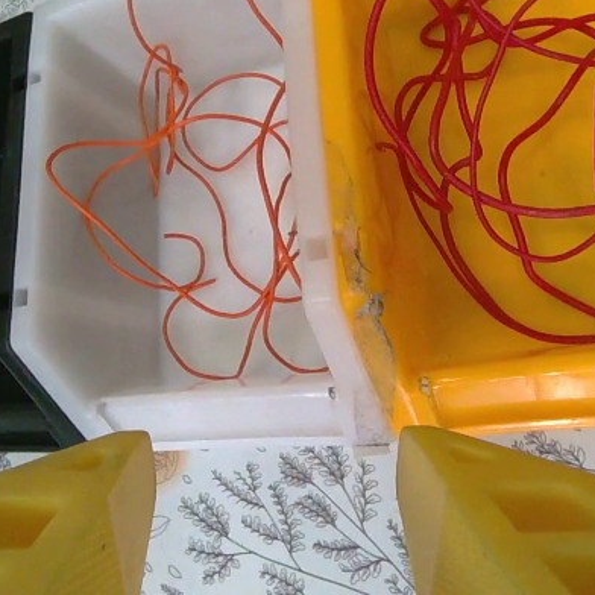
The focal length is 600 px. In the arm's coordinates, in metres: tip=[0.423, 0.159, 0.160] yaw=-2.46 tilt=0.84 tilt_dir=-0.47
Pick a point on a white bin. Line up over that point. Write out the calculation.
White bin: pixel (87, 328)
Where the gripper would land: (434, 434)
Offset right in the image ≈ -0.117 m
Offset up in the image ≈ 0.040 m
Image right, in the arm's axes = (cos(yaw), sin(yaw)) = (cos(-2.46), sin(-2.46)) = (-0.777, -0.630)
Image up, in the arm's axes = (-sin(yaw), cos(yaw)) = (0.630, -0.777)
Move = offset right × image right + offset up × image up = -0.117 × (-0.777, -0.630) + 0.040 × (0.630, -0.777) = (0.116, 0.043) m
Goal = tip + move = (0.423, 0.159) + (0.116, 0.043) = (0.539, 0.202) m
Distance to move = √(0.116² + 0.043²) = 0.124 m
Lined up before moving (within 0.02 m)? 0.124 ≥ 0.02, so no
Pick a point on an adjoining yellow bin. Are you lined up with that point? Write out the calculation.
Adjoining yellow bin: pixel (474, 375)
Where the gripper would land: (434, 434)
Offset right in the image ≈ 0.020 m
Offset up in the image ≈ 0.017 m
Image right, in the arm's axes = (cos(yaw), sin(yaw)) = (cos(-2.46), sin(-2.46)) = (-0.777, -0.630)
Image up, in the arm's axes = (-sin(yaw), cos(yaw)) = (0.630, -0.777)
Move = offset right × image right + offset up × image up = 0.020 × (-0.777, -0.630) + 0.017 × (0.630, -0.777) = (-0.005, -0.026) m
Goal = tip + move = (0.423, 0.159) + (-0.005, -0.026) = (0.418, 0.133) m
Distance to move = √((-0.005)² + (-0.026)²) = 0.026 m
Lined up (within 0.02 m)? 0.026 ≥ 0.02, so no
